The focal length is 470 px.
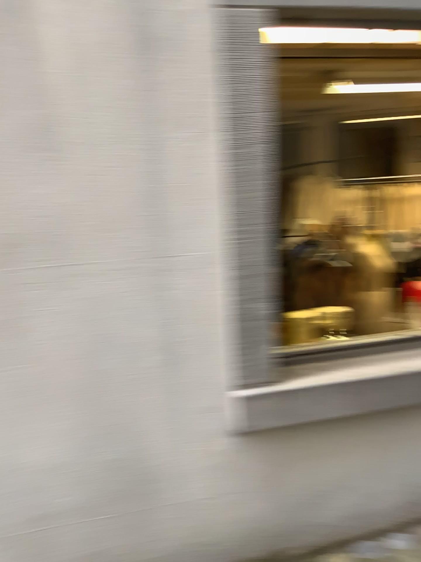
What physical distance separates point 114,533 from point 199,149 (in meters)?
1.28

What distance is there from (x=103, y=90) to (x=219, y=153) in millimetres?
375

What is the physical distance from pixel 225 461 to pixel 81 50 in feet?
4.48

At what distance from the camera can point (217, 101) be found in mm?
1381

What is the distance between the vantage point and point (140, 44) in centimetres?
129

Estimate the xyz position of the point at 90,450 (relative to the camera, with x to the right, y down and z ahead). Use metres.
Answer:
(-0.38, 0.55, 1.48)

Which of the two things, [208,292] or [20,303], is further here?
[208,292]

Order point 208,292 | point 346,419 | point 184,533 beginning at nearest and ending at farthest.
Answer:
1. point 208,292
2. point 184,533
3. point 346,419

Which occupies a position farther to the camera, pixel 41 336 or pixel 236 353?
pixel 236 353

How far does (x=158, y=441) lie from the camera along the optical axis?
5.07 feet

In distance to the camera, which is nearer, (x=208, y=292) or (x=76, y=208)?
(x=76, y=208)

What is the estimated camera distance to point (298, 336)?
1.82 meters

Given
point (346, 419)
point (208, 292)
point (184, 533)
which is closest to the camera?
point (208, 292)

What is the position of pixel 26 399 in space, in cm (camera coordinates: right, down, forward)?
(-55, 37, 140)

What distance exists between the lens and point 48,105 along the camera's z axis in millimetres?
1262

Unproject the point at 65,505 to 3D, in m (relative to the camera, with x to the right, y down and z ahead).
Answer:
(-0.46, 0.74, 1.50)

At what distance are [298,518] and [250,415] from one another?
0.51 m

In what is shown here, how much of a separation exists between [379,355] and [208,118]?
43.6 inches

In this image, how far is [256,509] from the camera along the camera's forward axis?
1709 millimetres

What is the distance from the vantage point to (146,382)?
4.91 feet

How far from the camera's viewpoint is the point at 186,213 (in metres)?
1.42

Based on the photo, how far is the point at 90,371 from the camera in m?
1.44

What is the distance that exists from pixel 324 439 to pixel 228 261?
2.58 feet
